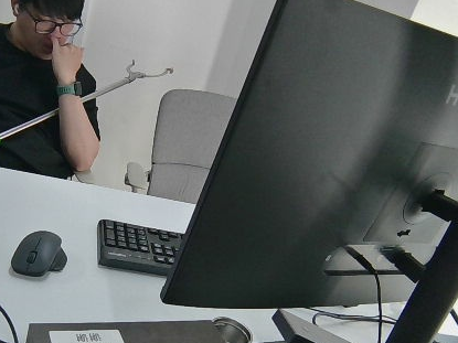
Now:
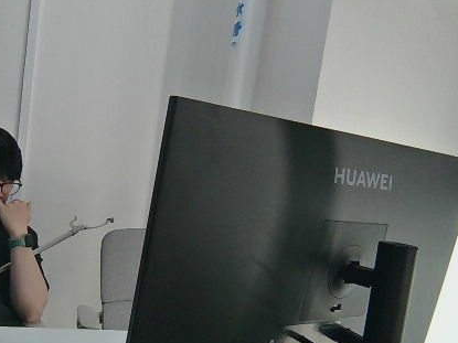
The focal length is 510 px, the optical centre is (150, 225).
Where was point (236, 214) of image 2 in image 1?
[327, 125]
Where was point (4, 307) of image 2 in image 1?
[56, 152]
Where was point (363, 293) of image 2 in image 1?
[437, 223]
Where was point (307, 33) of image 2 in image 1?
out of view
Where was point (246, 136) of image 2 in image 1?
[362, 37]
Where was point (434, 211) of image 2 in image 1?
out of view
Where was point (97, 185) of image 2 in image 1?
[164, 35]
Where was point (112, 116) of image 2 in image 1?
out of view
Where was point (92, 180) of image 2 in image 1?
[159, 27]
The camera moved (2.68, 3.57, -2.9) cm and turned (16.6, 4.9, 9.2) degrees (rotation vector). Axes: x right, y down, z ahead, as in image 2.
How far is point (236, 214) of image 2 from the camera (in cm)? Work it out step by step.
Same point in image 1: (327, 125)
Lens distortion: small
Without the rotation = (327, 125) rotated by (-16.6, -4.9, -9.2) degrees = (271, 252)
Disparity in y = 252 − 214 = 38 px
Pixels from centre = 252 − 225 = 27 px
Depth = (focal length × move down − pixels from centre × move ahead) / disparity = (510 × 3.57 − 27 × (-2.9)) / 38 = (1820.7 − (-78.3)) / 38 = 1899 / 38 = 50.0 cm
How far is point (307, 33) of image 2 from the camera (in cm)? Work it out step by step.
Same point in image 1: out of view, so can't triangulate
Estimated depth ≈ 180.8 cm
